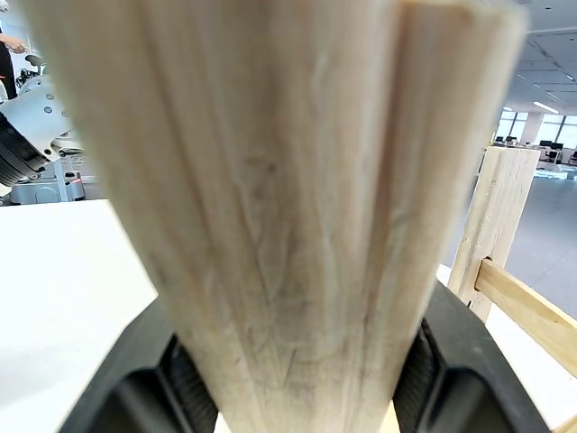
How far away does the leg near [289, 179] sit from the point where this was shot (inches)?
Close to 1.5 in.

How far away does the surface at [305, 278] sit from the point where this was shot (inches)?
Close to 1.8 in.

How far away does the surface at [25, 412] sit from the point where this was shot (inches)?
Close to 8.7 in.

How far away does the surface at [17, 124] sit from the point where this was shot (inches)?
Close to 8.8 in.

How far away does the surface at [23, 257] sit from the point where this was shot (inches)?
Close to 16.9 in.

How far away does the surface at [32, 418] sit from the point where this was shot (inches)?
Close to 8.6 in.

